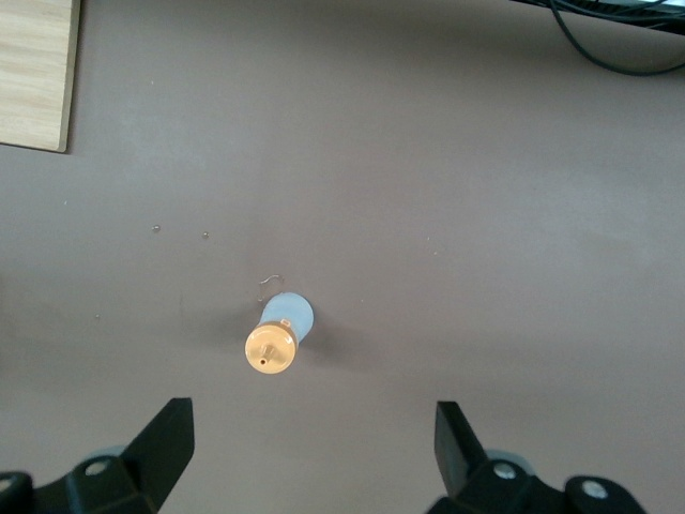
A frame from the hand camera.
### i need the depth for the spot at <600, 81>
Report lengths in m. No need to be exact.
0.57 metres.

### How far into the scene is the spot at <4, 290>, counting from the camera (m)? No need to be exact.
0.58 metres.

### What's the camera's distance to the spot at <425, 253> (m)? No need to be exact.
0.59 metres.

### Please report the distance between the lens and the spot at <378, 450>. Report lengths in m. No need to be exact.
0.61 metres.

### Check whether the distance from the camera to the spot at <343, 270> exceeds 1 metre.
Nope.

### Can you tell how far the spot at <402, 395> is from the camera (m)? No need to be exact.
0.61 metres.

